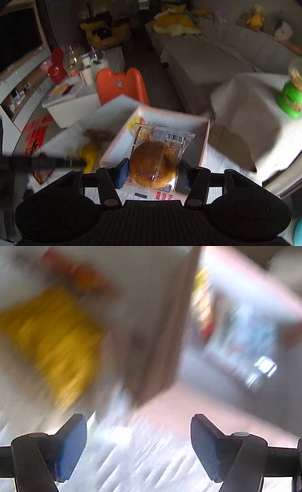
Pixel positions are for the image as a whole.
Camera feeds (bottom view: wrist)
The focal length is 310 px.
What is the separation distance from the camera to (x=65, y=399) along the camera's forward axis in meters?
0.22

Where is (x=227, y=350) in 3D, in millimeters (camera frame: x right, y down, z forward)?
(80, -18, 319)

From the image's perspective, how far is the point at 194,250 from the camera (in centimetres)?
31.2

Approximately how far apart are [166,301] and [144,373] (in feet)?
0.30

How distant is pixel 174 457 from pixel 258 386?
14.5cm

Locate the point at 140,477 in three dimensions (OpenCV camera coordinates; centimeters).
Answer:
(-0.8, 8.8, 24.1)

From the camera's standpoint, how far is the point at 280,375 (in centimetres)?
37.5

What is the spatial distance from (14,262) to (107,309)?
103 millimetres

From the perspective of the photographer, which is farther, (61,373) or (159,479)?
(159,479)

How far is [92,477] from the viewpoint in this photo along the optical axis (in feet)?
0.73

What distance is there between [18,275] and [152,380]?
0.515ft

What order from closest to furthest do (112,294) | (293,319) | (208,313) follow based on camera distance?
(112,294) → (208,313) → (293,319)

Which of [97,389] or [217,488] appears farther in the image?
[217,488]

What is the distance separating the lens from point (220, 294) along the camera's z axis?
34.3 cm

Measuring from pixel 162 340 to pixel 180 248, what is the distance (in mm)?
178

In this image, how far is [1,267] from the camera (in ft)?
0.84

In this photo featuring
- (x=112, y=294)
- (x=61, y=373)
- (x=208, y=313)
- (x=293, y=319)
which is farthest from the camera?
(x=293, y=319)

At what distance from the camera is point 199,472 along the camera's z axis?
0.27 metres

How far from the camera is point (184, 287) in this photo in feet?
0.93

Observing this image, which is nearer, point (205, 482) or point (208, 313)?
point (205, 482)

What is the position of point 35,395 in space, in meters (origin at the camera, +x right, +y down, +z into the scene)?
(-0.081, 0.020, 0.209)

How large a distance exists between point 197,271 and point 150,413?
0.440ft

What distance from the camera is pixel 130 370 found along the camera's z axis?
279 millimetres
